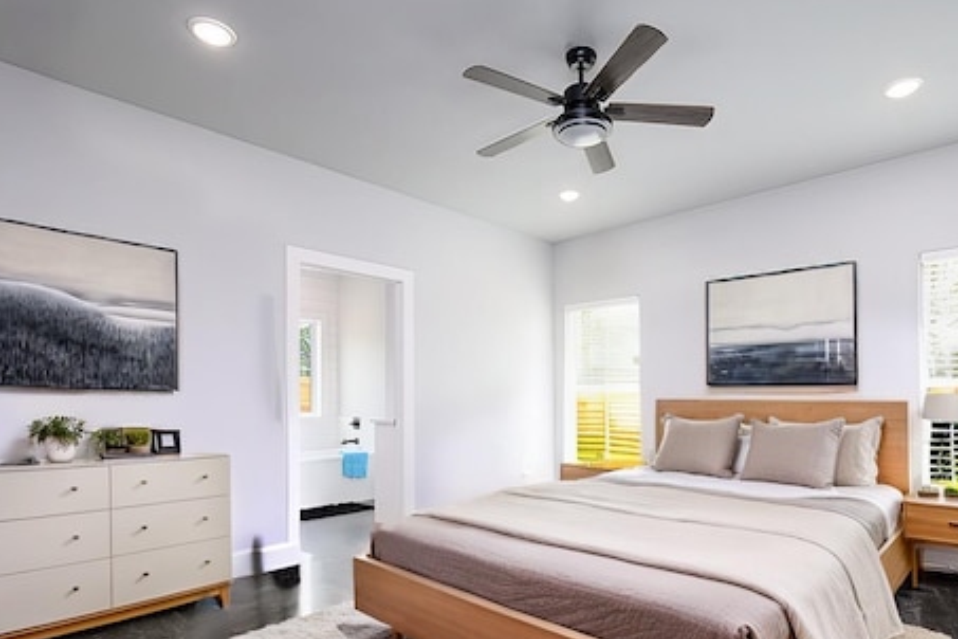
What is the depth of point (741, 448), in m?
4.090
